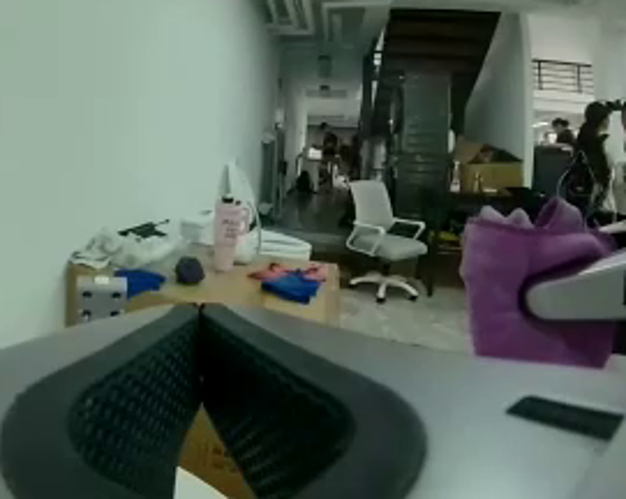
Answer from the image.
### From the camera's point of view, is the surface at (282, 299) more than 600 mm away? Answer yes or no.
yes

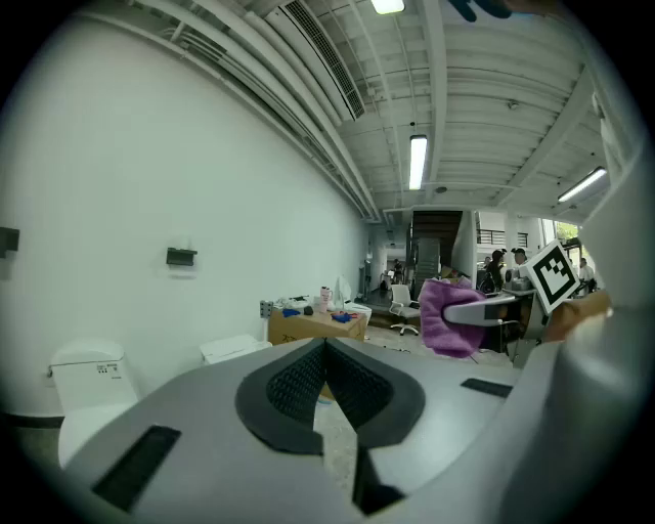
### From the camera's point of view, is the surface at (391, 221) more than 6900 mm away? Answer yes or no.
no

